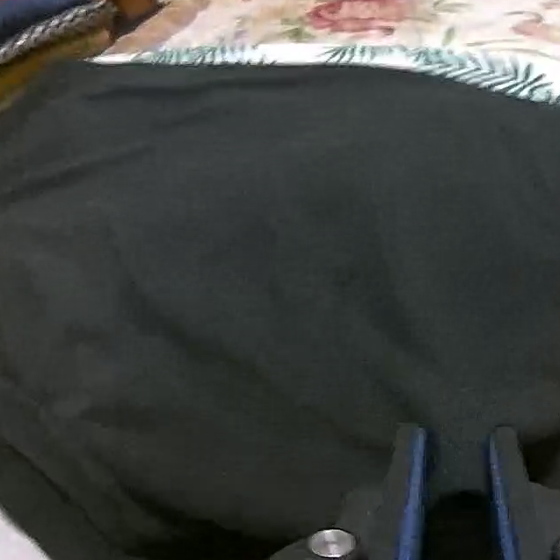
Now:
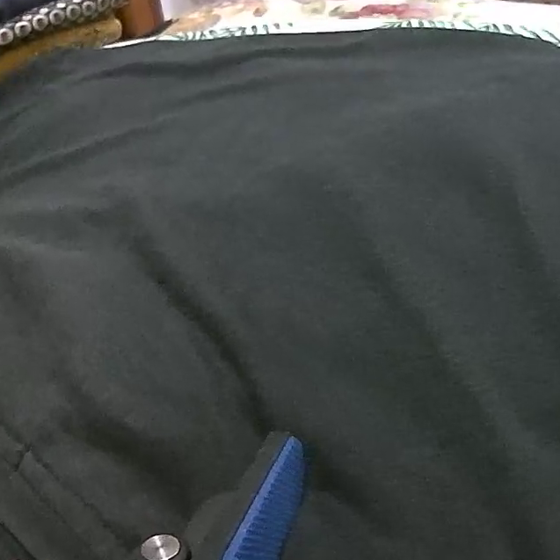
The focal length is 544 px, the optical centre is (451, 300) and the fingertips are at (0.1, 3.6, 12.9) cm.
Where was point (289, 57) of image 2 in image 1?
[249, 87]
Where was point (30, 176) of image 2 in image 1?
[34, 194]
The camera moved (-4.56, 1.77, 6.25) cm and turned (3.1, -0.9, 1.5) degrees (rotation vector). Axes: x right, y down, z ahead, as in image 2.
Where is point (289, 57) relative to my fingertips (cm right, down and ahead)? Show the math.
In image 1: (249, 87)
Lens distortion: large, but it mostly cancels out here
Without the rotation = (249, 87) rotated by (-3.1, 0.9, -1.5) degrees = (257, 126)
Parallax in y = 126 − 57 = 69 px
Pixels from centre = 126 − 300 = -174 px
Depth = (focal length × move down − pixels from centre × move ahead) / parallax = (544 × 1.77 − (-174) × 6.25) / 69 = (962.88 − (-1087.5)) / 69 = 2050.38 / 69 = 29.7 cm
Right of the camera ≈ -9.8 cm
Down from the camera ≈ -14.8 cm
From the fingertips = (right, down, depth) − fingertips = (-9.8, -14.8, 29.7) − (0.1, 3.6, 12.9) = (-9.9, -18.4, 16.8) cm
Between the fingers? no
